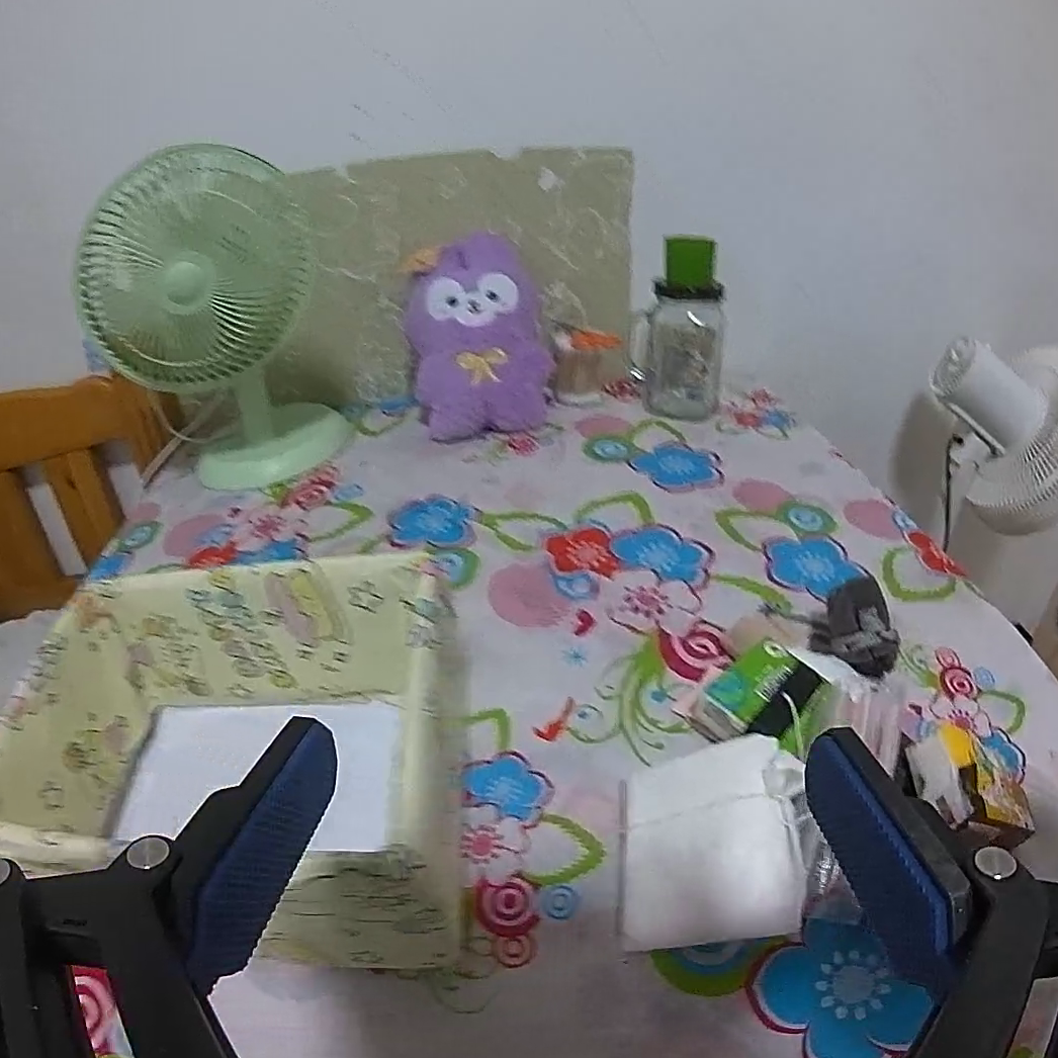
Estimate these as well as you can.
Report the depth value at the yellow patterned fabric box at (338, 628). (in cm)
28 cm
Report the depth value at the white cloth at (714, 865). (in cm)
22 cm
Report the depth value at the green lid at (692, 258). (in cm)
55 cm
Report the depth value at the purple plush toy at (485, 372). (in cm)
58 cm
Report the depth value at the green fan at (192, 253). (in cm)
38 cm
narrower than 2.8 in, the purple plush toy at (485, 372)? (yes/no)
no
